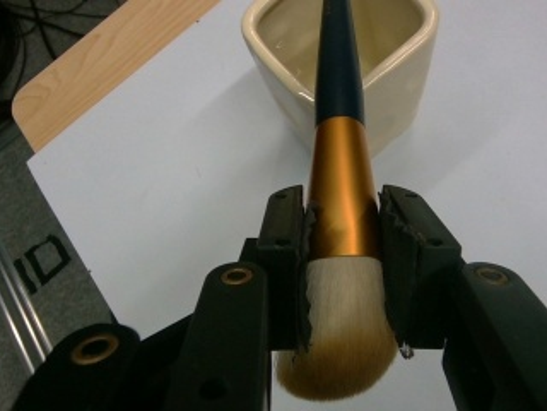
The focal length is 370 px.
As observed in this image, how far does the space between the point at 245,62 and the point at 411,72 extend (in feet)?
0.558

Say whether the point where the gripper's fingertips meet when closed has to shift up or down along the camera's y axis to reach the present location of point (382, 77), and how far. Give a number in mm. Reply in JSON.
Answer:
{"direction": "up", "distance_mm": 68}

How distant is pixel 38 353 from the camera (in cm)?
102.6

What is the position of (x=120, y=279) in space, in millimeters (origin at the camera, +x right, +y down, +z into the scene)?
(-119, 58, 302)

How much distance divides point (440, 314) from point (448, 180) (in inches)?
8.01

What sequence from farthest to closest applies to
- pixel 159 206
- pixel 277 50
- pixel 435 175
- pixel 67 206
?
1. pixel 67 206
2. pixel 159 206
3. pixel 435 175
4. pixel 277 50

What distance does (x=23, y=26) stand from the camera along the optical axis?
1303 mm

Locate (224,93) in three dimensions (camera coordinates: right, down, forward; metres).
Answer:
(-0.040, -0.094, 0.316)

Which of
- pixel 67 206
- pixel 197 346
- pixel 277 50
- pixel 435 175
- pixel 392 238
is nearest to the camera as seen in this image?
pixel 197 346

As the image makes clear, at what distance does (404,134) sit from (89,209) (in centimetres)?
26.2

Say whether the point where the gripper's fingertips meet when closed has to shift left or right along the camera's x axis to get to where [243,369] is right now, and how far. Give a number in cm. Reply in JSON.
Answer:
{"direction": "left", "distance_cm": 2.4}

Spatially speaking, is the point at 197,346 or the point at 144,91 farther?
the point at 144,91

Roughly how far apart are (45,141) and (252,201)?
230 millimetres

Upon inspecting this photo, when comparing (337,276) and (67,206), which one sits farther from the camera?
(67,206)

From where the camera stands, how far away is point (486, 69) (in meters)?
0.263

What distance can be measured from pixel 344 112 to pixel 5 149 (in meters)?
1.371

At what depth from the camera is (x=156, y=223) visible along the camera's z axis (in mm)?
305

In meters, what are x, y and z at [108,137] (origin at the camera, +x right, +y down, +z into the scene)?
(-0.142, -0.059, 0.336)

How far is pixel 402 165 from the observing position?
264 mm

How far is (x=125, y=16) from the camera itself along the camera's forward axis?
0.388m

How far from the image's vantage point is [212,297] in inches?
2.69

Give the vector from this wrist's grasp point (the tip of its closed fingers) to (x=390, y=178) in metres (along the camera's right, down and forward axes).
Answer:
(0.065, -0.027, 0.152)

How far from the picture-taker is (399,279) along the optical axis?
80 mm

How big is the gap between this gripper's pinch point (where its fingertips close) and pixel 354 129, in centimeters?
3.2

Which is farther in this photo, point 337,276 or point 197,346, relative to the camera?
point 337,276

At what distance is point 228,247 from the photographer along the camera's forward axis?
285 mm

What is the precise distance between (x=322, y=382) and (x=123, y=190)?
279 millimetres
